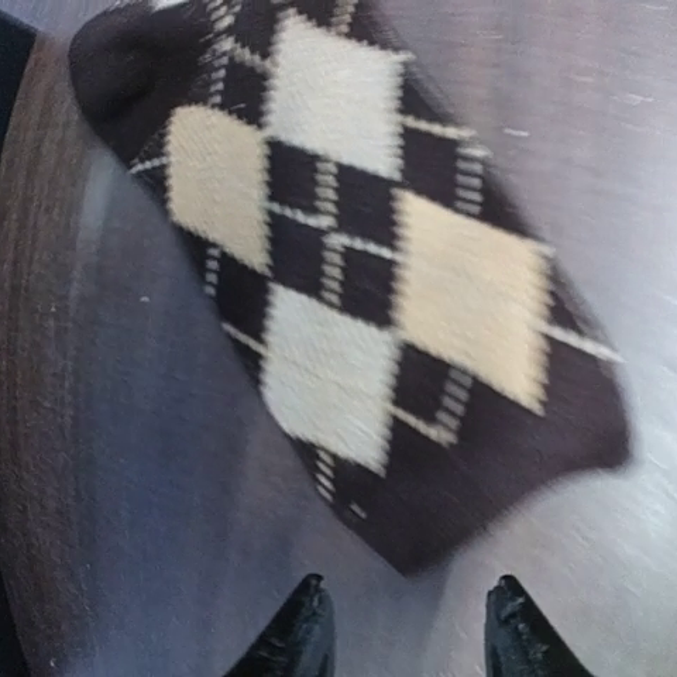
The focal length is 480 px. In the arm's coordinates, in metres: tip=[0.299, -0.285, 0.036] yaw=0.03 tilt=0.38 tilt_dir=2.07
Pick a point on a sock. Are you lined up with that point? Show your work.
Sock: at (415, 339)
Where the gripper would land: (426, 546)
Offset right in the image ~ -0.003 m
Offset up in the image ~ 0.054 m
Image right, in the arm's axes = (cos(yaw), sin(yaw)) = (cos(0.03), sin(0.03)) = (1.000, 0.030)
Image up, in the arm's axes = (-sin(yaw), cos(yaw)) = (-0.030, 1.000)
Move = offset right * image right + offset up * image up = -0.003 * (1.000, 0.030) + 0.054 * (-0.030, 1.000) = (-0.005, 0.054) m
Target = tip + move = (0.299, -0.285) + (-0.005, 0.054) = (0.294, -0.231) m
Distance to move = sqrt((-0.005)**2 + 0.054**2) = 0.054 m
Lined up (within 0.02 m)? 0.054 >= 0.02, so no
